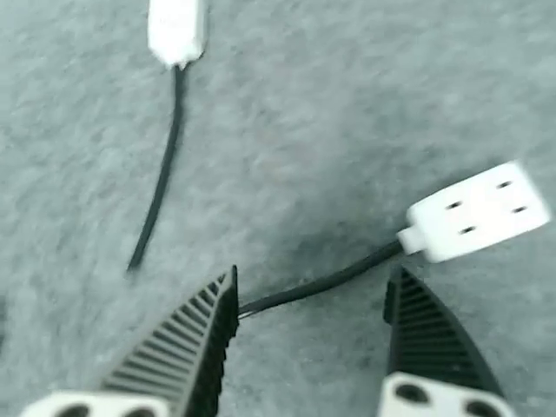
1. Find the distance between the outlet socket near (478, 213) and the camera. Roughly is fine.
The depth is 15 centimetres.
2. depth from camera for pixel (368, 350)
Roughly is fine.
17 centimetres from the camera.
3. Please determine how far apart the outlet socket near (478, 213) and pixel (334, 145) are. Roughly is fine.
6 centimetres
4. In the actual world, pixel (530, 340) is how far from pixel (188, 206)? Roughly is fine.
It comes to 16 centimetres.
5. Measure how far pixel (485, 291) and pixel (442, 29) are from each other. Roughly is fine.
The distance is about 12 centimetres.
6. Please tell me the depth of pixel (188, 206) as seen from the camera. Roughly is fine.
Looks like 18 centimetres.
